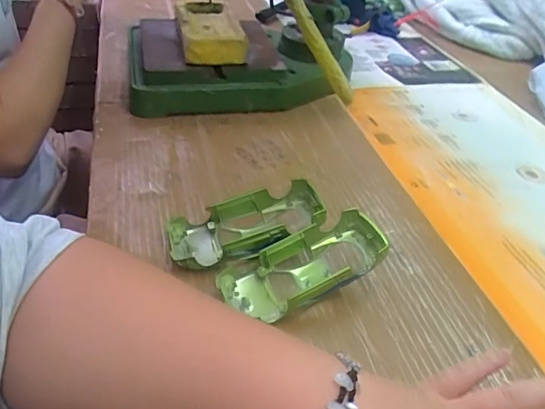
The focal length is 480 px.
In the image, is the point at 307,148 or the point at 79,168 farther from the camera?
the point at 79,168

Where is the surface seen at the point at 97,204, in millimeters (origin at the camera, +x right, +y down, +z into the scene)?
(-164, 0, 449)

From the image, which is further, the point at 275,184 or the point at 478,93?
the point at 478,93

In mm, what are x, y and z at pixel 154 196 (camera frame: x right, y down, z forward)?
(-112, -8, 456)

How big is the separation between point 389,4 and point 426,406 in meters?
0.888

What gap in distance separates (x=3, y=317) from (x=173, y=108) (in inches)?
14.56

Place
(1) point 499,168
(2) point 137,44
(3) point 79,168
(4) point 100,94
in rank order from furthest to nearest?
(3) point 79,168, (2) point 137,44, (4) point 100,94, (1) point 499,168

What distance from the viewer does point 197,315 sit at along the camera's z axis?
26.4 centimetres

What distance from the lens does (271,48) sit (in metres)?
0.656

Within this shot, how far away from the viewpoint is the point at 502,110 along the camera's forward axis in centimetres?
70.3

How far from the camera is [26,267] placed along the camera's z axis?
28.0cm

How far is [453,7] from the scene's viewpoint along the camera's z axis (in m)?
0.895

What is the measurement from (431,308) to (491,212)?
17.0 centimetres

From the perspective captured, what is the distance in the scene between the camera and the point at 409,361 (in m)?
0.346

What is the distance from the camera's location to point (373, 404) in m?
0.242

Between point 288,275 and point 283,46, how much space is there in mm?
407

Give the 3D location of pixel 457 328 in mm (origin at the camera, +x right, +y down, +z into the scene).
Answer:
(142, 95, 369)

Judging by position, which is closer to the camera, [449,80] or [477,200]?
[477,200]

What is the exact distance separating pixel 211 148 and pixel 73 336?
30.9 cm

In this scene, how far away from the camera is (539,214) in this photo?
1.624 ft

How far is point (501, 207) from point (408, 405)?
317mm

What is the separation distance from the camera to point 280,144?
0.582 m

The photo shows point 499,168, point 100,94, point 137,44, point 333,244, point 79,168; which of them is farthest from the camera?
point 79,168
